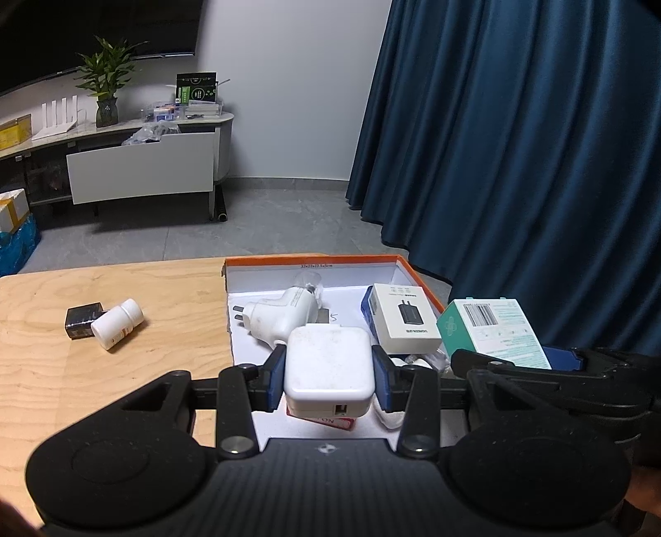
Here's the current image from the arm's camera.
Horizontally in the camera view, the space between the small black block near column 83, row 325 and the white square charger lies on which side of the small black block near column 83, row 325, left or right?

right

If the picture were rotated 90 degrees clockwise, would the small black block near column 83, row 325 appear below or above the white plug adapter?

above

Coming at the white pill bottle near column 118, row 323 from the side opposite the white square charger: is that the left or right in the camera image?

left

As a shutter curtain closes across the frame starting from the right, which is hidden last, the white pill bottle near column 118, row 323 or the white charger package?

the white pill bottle

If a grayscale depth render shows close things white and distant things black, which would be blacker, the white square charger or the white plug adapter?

the white plug adapter

